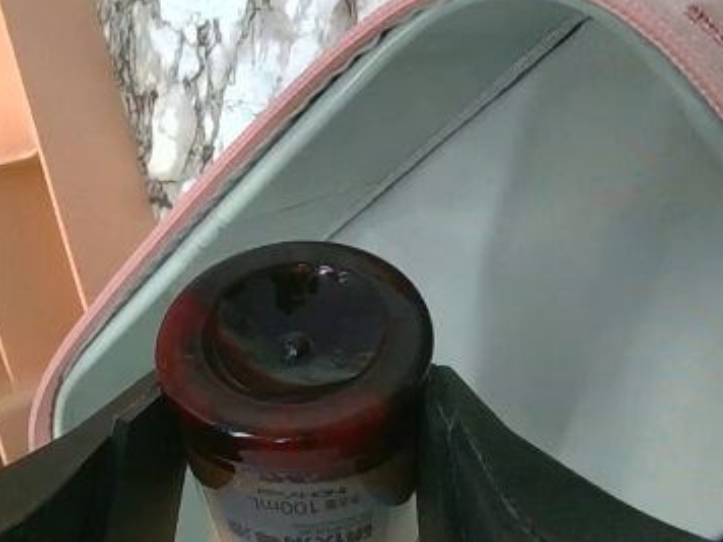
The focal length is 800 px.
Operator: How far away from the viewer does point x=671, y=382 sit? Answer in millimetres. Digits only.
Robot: 213
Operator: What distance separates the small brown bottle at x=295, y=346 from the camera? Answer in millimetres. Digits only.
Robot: 124
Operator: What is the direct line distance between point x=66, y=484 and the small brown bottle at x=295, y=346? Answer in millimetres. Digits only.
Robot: 46
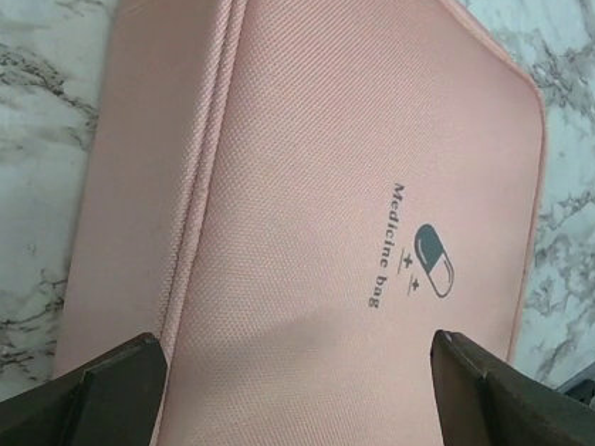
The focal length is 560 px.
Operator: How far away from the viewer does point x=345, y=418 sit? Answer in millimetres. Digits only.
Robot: 214
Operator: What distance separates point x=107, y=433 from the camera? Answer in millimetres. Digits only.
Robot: 107
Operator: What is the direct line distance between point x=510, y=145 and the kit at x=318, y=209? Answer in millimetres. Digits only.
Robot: 142
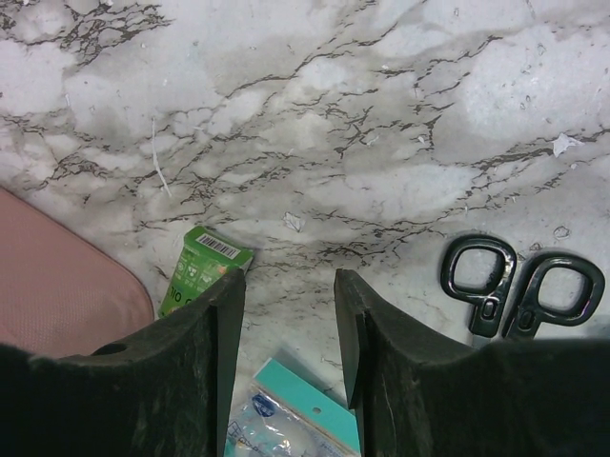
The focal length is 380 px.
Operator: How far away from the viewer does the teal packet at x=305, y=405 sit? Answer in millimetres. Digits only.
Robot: 209
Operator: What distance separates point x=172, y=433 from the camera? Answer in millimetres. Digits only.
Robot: 67
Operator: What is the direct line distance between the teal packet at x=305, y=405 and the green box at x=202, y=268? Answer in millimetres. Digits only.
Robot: 96
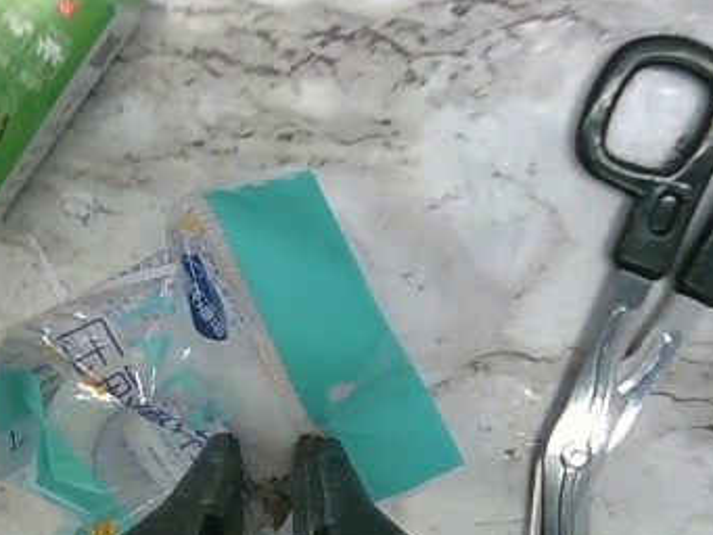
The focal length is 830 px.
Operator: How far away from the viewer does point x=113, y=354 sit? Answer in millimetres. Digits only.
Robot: 135
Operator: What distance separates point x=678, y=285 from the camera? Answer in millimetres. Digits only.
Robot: 183
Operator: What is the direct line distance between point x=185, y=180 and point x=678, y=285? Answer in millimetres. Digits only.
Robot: 111
